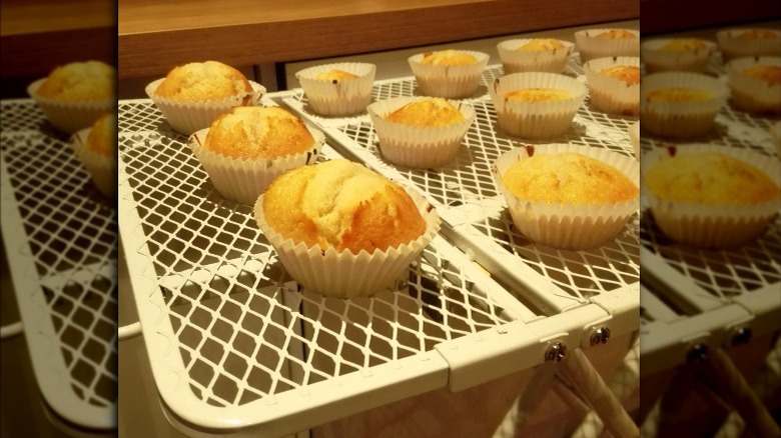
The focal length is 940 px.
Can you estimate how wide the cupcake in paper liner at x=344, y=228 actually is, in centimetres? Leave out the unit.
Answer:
6.8
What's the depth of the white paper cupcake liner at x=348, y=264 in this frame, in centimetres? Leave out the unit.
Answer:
35.1
